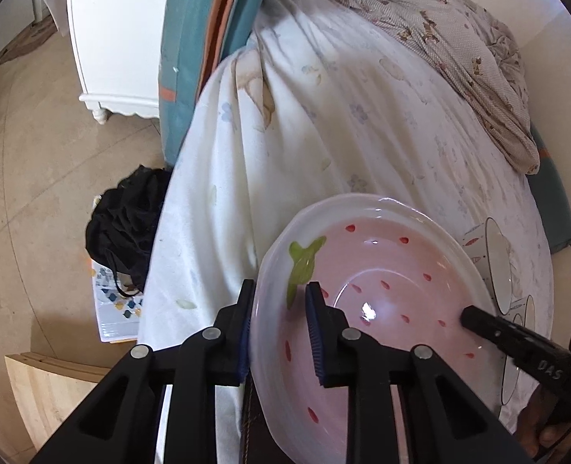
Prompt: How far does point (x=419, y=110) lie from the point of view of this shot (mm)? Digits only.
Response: 288

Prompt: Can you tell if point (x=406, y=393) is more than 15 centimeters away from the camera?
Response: no

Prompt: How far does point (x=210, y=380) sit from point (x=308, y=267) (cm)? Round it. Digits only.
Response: 8

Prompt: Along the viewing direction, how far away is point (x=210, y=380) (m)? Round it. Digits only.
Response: 0.06

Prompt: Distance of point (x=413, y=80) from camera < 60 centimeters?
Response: yes

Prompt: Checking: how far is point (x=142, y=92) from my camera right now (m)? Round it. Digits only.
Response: 0.44

